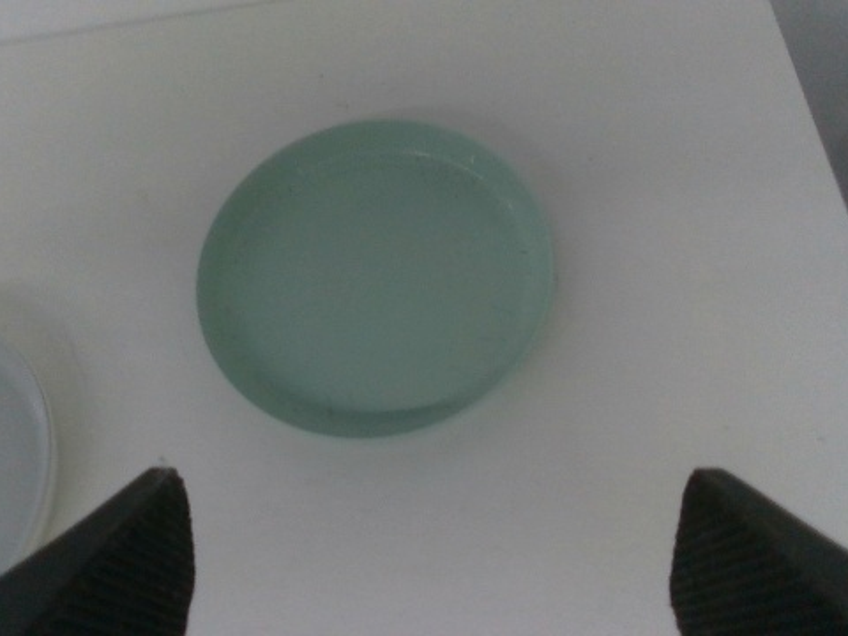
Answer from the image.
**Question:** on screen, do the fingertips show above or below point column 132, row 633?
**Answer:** Above

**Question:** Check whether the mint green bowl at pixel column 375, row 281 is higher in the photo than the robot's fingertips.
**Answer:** Yes

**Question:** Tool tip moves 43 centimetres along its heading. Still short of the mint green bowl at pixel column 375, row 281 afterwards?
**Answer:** No

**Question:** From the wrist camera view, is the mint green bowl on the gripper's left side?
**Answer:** Yes

